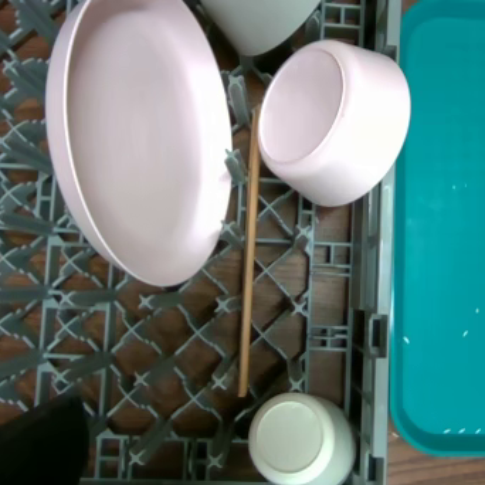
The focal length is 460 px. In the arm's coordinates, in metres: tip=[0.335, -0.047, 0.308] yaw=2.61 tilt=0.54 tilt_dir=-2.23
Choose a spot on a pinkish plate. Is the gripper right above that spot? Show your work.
Pinkish plate: pixel (132, 135)
Going straight down, the gripper lands at: (280, 322)
Error right in the picture ≈ -0.096 m
Error up in the picture ≈ 0.122 m
Picture right, in the arm's axes = (cos(yaw), sin(yaw)) = (cos(2.61), sin(2.61)) = (-0.862, 0.507)
Picture up, in the arm's axes = (-sin(yaw), cos(yaw)) = (-0.507, -0.862)
Move = error right · picture right + error up · picture up = -0.096 · (-0.862, 0.507) + 0.122 · (-0.507, -0.862) = (0.021, -0.154) m
Target = tip + move = (0.335, -0.047) + (0.021, -0.154) = (0.356, -0.201) m
Distance to move = √(0.021² + (-0.154)²) = 0.155 m
Lined up (within 0.02 m)? 0.155 ≥ 0.02, so no
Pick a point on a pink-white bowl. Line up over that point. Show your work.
Pink-white bowl: pixel (332, 121)
Going straight down, the gripper lands at: (280, 322)
Error right in the picture ≈ 0.028 m
Error up in the picture ≈ 0.134 m
Picture right, in the arm's axes = (cos(yaw), sin(yaw)) = (cos(2.61), sin(2.61)) = (-0.862, 0.507)
Picture up, in the arm's axes = (-sin(yaw), cos(yaw)) = (-0.507, -0.862)
Move = error right · picture right + error up · picture up = 0.028 · (-0.862, 0.507) + 0.134 · (-0.507, -0.862) = (-0.092, -0.101) m
Target = tip + move = (0.335, -0.047) + (-0.092, -0.101) = (0.243, -0.148) m
Distance to move = √((-0.092)² + (-0.101)²) = 0.137 m
Already lined up (within 0.02 m)? 0.137 ≥ 0.02, so no
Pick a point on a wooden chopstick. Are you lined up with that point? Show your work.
Wooden chopstick: pixel (248, 270)
Going straight down, the gripper lands at: (280, 322)
Error right in the picture ≈ -0.027 m
Error up in the picture ≈ 0.043 m
Picture right, in the arm's axes = (cos(yaw), sin(yaw)) = (cos(2.61), sin(2.61)) = (-0.862, 0.507)
Picture up, in the arm's axes = (-sin(yaw), cos(yaw)) = (-0.507, -0.862)
Move = error right · picture right + error up · picture up = -0.027 · (-0.862, 0.507) + 0.043 · (-0.507, -0.862) = (0.001, -0.051) m
Target = tip + move = (0.335, -0.047) + (0.001, -0.051) = (0.336, -0.098) m
Distance to move = √(0.001² + (-0.051)²) = 0.051 m
Lined up (within 0.02 m)? 0.051 ≥ 0.02, so no
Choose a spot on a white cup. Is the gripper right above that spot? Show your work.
White cup: pixel (302, 443)
Going straight down, the gripper lands at: (280, 322)
Error right in the picture ≈ 0.014 m
Error up in the picture ≈ -0.071 m
Picture right, in the arm's axes = (cos(yaw), sin(yaw)) = (cos(2.61), sin(2.61)) = (-0.862, 0.507)
Picture up, in the arm's axes = (-sin(yaw), cos(yaw)) = (-0.507, -0.862)
Move = error right · picture right + error up · picture up = 0.014 · (-0.862, 0.507) + (-0.071) · (-0.507, -0.862) = (0.024, 0.068) m
Target = tip + move = (0.335, -0.047) + (0.024, 0.068) = (0.359, 0.021) m
Distance to move = √(0.024² + 0.068²) = 0.072 m
Lined up (within 0.02 m)? 0.072 ≥ 0.02, so no
